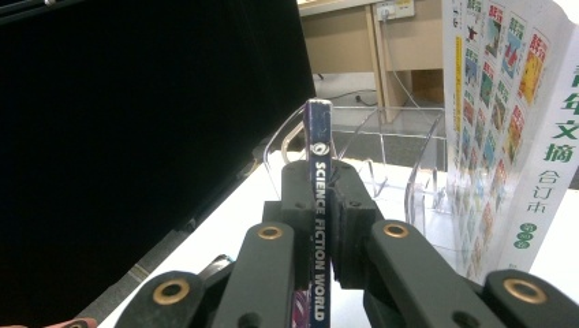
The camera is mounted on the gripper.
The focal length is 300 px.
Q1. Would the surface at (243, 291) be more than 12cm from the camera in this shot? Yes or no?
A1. no

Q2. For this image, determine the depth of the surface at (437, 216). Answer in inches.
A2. 14.4in

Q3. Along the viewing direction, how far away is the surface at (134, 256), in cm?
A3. 116.6cm

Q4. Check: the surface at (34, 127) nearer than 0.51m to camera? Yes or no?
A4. no

